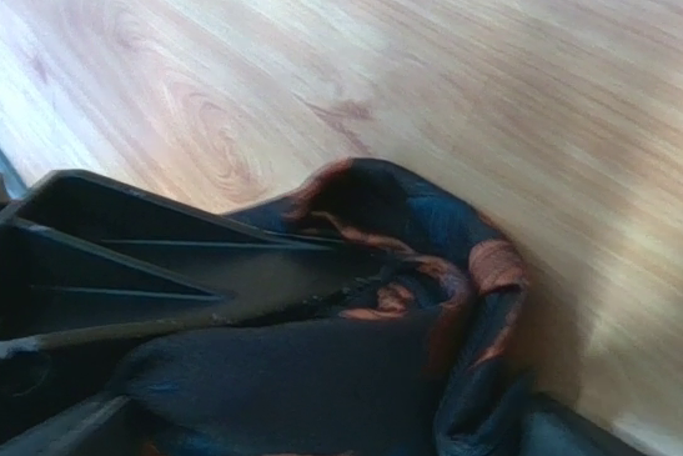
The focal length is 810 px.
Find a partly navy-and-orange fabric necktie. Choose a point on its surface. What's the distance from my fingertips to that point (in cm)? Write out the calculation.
Where the fingertips would meet: at (317, 408), depth ≈ 14.9 cm
Partly navy-and-orange fabric necktie: at (334, 419), depth ≈ 13.8 cm
Ahead = object depth − fingertip depth = 13.8 − 14.9 = -1.1 cm
Right of the fingertips ≈ 0.3 cm
Down from the fingertips ≈ 0.1 cm
Straight-line distance = √(ahead² + right² + down²) = √((-1.1)² + 0.3² + 0.1²) = 1.1 cm
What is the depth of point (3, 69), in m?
0.467
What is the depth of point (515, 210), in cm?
14.9
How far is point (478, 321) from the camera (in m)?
0.145
